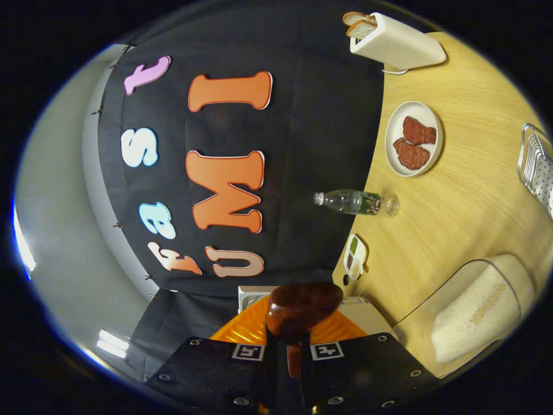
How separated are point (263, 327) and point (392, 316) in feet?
1.391

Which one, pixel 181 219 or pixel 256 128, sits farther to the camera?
pixel 181 219

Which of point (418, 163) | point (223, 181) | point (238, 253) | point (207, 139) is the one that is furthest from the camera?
point (238, 253)

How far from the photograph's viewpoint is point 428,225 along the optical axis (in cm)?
26.7

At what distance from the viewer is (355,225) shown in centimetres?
67.2

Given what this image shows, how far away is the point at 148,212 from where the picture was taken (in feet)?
2.341

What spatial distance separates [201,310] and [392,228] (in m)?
1.119

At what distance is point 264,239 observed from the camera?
780 millimetres

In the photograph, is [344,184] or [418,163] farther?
[344,184]

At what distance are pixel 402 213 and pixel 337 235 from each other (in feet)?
1.335

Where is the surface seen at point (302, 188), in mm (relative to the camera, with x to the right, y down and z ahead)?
(90, -75, 645)

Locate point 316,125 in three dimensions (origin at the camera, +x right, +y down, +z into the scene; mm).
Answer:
(122, -292, 517)

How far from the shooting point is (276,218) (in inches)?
28.28

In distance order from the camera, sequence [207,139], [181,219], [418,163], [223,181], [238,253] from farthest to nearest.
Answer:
[238,253] > [181,219] > [223,181] > [207,139] > [418,163]

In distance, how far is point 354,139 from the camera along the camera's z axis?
0.530m

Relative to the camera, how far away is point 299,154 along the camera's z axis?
0.576 metres

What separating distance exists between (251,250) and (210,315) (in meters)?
0.600

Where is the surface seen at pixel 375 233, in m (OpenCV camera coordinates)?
(0.301, 0.087, 0.500)

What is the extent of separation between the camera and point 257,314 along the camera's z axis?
99mm

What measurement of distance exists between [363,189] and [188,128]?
0.677m

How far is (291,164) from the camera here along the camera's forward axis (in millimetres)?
597

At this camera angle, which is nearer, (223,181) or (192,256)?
(223,181)

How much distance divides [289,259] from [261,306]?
76.8cm
